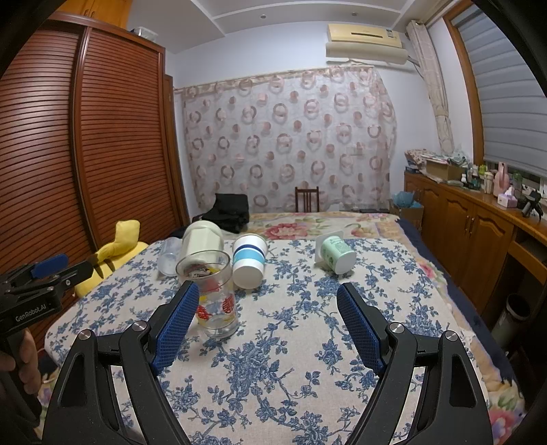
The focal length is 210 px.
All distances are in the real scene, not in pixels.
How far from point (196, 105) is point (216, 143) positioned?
526mm

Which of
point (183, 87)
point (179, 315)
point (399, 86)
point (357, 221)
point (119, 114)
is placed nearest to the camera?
point (179, 315)

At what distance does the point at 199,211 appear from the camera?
240.4 centimetres

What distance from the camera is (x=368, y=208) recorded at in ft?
6.58

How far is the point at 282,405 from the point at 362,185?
2118mm

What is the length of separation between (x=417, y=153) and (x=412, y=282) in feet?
6.43

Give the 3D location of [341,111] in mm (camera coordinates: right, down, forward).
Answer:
(721, -1128, 1743)

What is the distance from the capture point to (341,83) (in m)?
1.63

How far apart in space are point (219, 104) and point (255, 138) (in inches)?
22.06

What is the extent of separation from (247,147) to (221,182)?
48.1 centimetres

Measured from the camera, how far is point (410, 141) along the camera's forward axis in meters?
1.69

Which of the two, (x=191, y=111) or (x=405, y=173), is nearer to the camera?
(x=405, y=173)

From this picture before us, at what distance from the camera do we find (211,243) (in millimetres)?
371

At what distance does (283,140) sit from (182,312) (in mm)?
2094

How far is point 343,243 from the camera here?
0.36m

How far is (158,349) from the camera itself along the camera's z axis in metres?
0.06

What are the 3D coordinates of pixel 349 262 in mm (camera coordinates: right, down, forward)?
(141, 61, 342)

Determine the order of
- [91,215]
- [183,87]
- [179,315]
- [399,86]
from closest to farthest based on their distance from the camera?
[179,315] → [91,215] → [399,86] → [183,87]

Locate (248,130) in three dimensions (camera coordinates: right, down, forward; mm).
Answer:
(-201, -980, 1986)

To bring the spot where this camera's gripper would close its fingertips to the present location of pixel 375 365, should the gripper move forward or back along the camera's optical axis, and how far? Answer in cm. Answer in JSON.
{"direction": "back", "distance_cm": 6.9}

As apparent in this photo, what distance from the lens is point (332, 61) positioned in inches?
61.48

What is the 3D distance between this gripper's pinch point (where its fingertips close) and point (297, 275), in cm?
24.7

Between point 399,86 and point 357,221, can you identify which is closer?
point 357,221

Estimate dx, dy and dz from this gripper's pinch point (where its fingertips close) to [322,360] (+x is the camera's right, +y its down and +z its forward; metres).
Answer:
(0.060, 0.113, 0.066)

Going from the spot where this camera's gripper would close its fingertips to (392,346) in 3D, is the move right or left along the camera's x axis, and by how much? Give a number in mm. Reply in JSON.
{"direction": "right", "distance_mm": 48}

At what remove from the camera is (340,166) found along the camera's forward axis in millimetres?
1947

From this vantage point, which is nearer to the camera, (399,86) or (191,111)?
(399,86)
